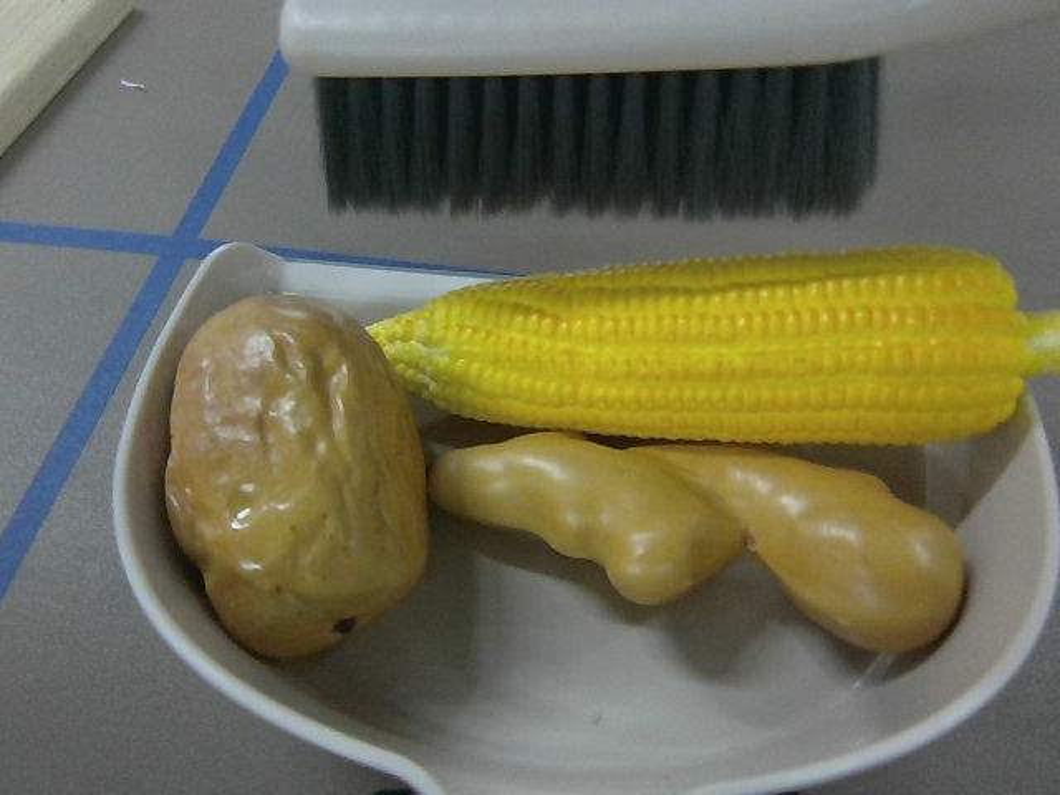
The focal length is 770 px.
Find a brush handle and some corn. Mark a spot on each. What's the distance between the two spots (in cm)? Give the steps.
Brush handle: pixel (328, 37), depth ≈ 15.9 cm
Corn: pixel (888, 346), depth ≈ 18.2 cm
Offset across the image ≈ 14.1 cm
Depth offset = 18.2 - 15.9 = 2.3 cm
Straight-line distance = sqrt(offset across the image^2 + depth offset^2) = sqrt(14.1^2 + 2.3^2) = 14.3 cm
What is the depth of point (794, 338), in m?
0.187
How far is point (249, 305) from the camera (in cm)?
18.2
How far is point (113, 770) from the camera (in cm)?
18.8
